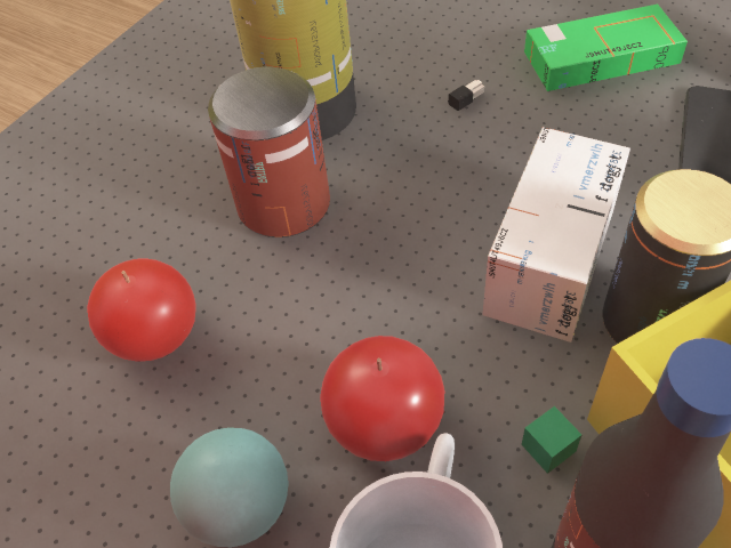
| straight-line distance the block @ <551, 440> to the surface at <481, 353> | 0.088 metres. |
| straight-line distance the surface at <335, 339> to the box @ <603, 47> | 0.362 metres. |
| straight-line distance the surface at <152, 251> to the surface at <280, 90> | 0.164 metres. |
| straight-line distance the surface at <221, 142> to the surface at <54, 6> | 2.003 metres. |
